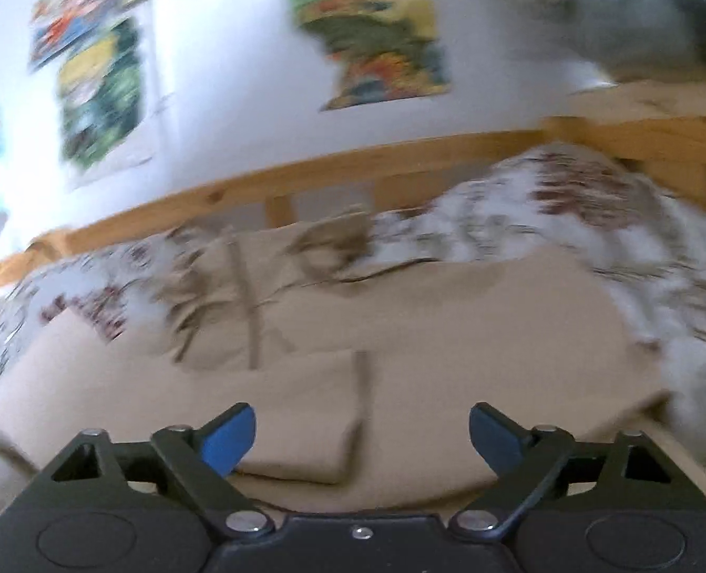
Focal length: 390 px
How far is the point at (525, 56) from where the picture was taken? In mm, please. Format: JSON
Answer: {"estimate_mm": 627}
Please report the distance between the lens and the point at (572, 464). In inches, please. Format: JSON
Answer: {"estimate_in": 2.8}
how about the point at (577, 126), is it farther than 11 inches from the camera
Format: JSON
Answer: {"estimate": true}
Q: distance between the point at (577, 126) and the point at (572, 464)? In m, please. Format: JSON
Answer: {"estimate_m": 0.697}
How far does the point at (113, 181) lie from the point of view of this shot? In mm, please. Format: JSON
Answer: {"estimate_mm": 720}
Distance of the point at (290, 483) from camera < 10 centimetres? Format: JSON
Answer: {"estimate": false}
